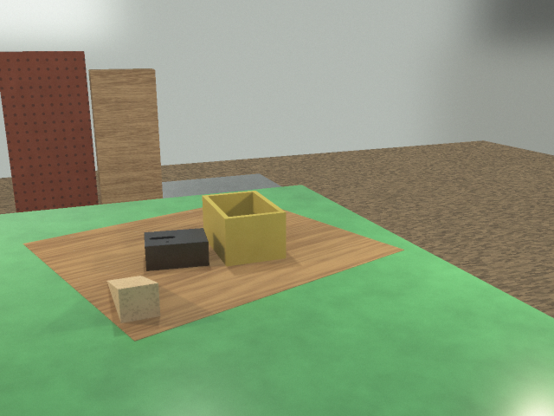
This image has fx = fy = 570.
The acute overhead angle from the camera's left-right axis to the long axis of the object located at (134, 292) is 67°.
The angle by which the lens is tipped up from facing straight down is 74°.
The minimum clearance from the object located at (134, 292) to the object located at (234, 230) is 5 inches.
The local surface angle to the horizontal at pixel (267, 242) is 90°.
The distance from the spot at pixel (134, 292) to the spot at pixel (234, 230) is 8 inches.
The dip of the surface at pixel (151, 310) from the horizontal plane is 90°.
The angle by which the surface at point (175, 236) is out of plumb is 88°.
